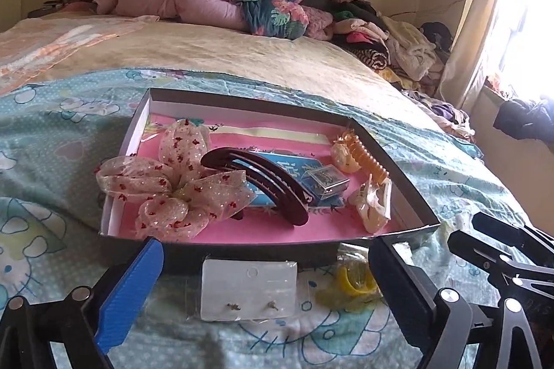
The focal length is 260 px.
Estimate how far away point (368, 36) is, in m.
1.46
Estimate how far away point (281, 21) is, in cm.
108.0
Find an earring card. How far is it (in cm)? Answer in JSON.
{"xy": [249, 291], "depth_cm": 15.3}
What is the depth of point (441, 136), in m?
0.58
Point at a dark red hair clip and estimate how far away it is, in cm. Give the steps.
Location: (265, 182)
Opposite edges: (215, 148), (307, 209)
Size in pixels = √((307 − 215)² + (209 − 148)²) = 110 px
Real size ≈ 9.1 cm
Depth = focal length × real size / size in pixels = 260 × 9.1 / 110 = 21.5 cm
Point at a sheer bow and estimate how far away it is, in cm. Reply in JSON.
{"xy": [175, 191], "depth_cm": 18.6}
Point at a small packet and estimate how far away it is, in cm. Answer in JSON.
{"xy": [323, 180], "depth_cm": 26.1}
